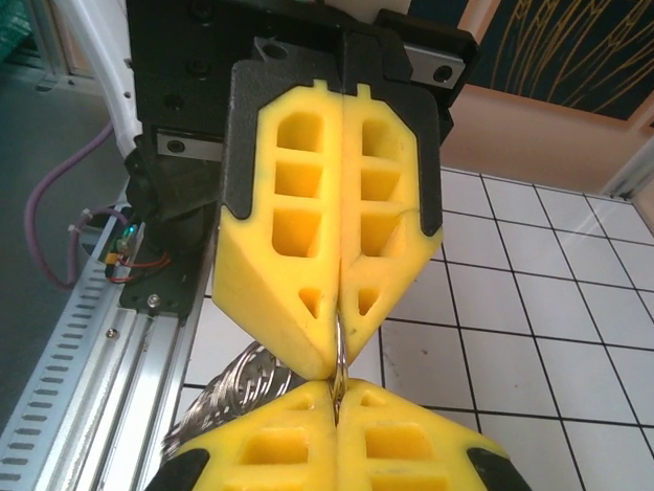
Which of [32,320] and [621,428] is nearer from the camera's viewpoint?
[32,320]

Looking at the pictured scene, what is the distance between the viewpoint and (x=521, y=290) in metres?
0.55

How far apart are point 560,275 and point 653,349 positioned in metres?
0.14

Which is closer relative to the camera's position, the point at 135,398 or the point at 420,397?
the point at 135,398

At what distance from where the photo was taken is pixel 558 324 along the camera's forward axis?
20.80 inches

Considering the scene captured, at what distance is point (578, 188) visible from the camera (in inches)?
32.20

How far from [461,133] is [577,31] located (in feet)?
0.69

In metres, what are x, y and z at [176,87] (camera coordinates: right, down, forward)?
(-0.044, -0.046, 0.119)

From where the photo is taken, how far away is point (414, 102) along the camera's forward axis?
0.11 metres

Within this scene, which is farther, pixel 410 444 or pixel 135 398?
pixel 135 398

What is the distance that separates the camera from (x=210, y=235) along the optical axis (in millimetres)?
479

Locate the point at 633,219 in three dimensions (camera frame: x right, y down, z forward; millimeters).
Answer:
(535, -46, 716)

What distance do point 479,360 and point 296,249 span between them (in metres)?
0.43

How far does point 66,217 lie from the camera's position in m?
0.48

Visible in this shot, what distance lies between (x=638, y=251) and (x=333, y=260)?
76.1 centimetres

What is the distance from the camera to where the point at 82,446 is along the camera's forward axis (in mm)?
336

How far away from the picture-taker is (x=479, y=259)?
574 millimetres

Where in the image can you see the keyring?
(340,365)
